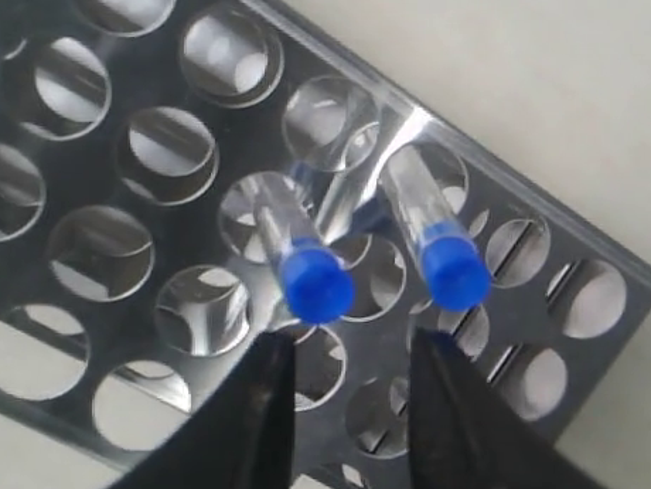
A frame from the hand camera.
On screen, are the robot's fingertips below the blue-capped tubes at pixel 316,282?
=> Yes.
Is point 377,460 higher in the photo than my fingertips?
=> No.
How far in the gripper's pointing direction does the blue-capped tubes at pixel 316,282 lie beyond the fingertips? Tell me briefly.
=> Roughly 1.0 cm ahead of the tips.
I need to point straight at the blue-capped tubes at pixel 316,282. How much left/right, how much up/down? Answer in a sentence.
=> 0.7 cm to the left and 1.3 cm up should do it.
